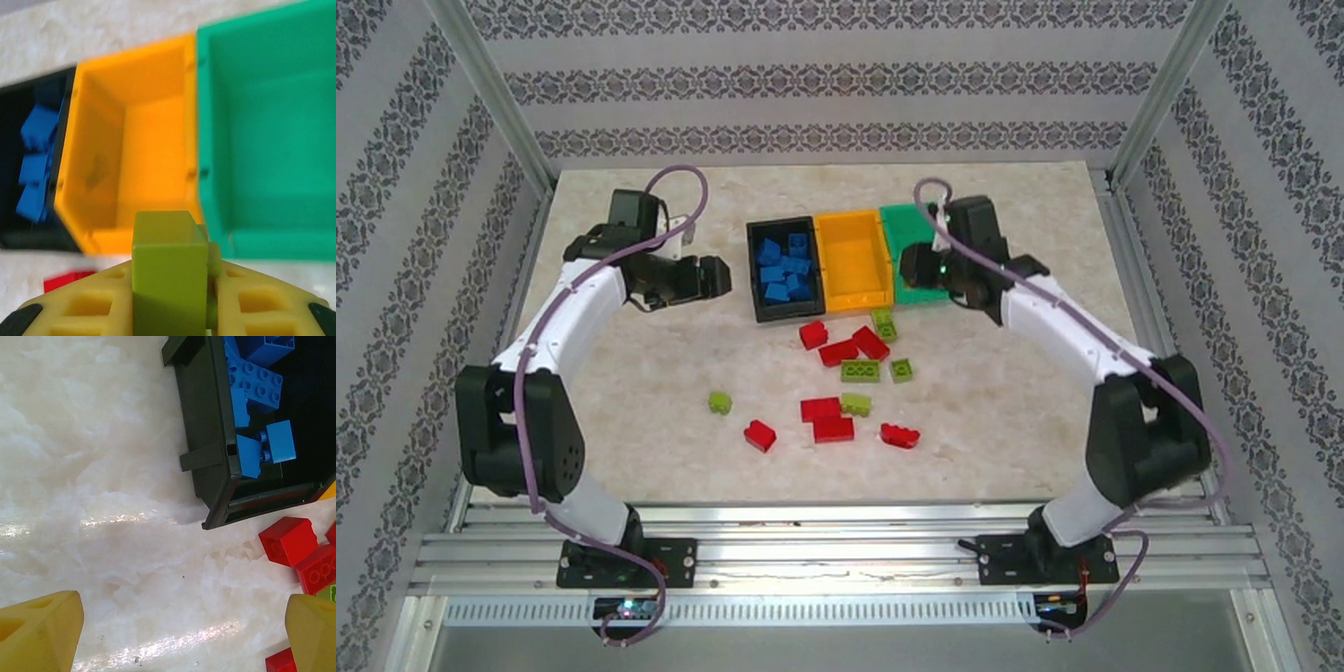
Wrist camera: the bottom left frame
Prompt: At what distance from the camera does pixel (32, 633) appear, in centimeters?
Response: 6.6 centimeters

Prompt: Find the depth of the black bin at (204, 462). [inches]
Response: 7.7 inches

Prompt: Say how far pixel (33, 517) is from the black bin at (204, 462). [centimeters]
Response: 13.1 centimeters

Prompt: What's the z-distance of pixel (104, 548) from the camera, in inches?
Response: 8.7 inches

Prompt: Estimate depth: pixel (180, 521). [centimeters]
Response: 24.3 centimeters

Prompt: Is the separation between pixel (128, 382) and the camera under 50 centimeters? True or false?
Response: true

